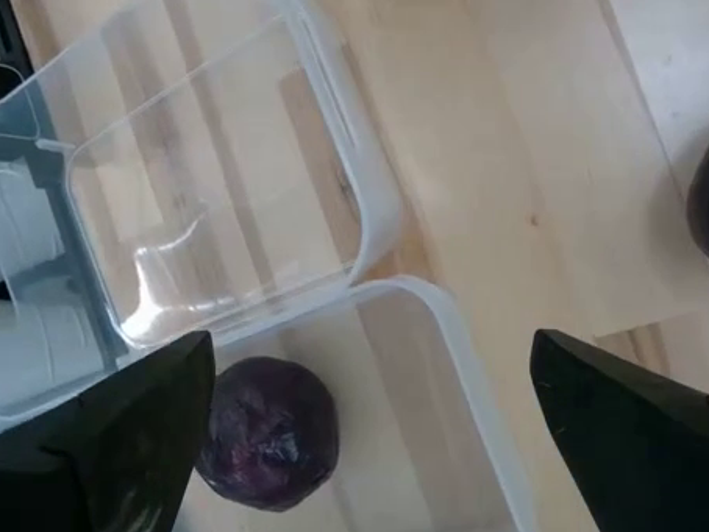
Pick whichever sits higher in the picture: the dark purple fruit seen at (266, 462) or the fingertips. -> the fingertips
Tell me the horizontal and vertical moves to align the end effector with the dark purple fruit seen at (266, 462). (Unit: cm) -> 3.4 to the left, then 8.7 down
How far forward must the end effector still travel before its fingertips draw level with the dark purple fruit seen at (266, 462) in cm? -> 6.6
